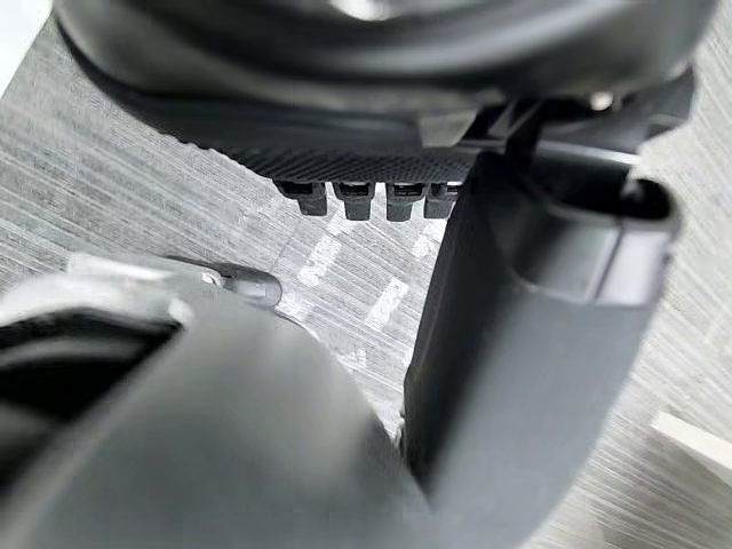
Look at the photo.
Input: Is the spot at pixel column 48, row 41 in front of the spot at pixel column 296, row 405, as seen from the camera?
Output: No.
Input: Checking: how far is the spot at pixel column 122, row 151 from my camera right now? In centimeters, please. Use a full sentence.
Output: The spot at pixel column 122, row 151 lies at roughly 50.4 cm from the camera.
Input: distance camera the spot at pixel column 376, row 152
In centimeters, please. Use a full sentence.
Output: The camera is separated from the spot at pixel column 376, row 152 by 5.9 cm.
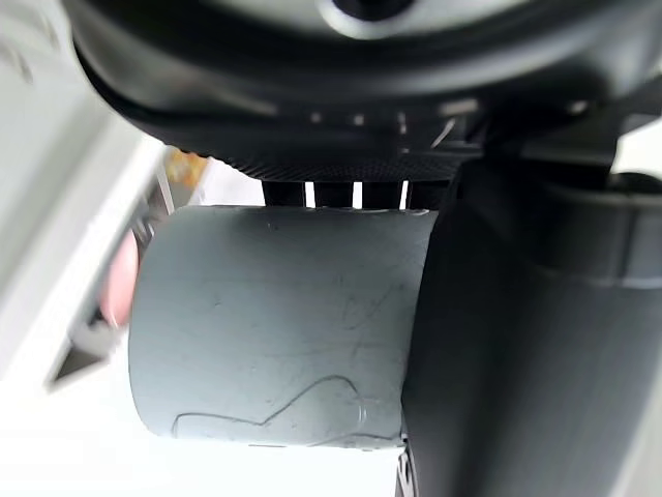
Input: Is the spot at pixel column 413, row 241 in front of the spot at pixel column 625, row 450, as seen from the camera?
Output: No.
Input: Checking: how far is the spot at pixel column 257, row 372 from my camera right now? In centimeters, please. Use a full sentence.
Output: The spot at pixel column 257, row 372 lies at roughly 7.4 cm from the camera.
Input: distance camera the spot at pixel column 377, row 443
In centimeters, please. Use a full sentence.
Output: The camera is separated from the spot at pixel column 377, row 443 by 7.3 cm.
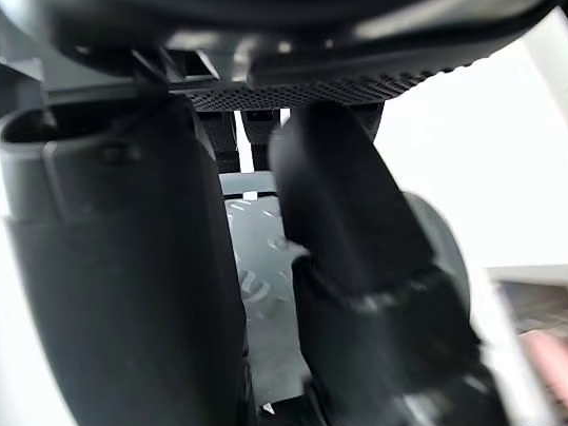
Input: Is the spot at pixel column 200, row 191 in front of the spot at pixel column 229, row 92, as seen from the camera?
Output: Yes.
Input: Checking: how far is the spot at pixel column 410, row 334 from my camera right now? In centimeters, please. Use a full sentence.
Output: The spot at pixel column 410, row 334 lies at roughly 4.2 cm from the camera.
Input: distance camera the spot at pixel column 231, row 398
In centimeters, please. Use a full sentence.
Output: The camera is separated from the spot at pixel column 231, row 398 by 5.7 cm.
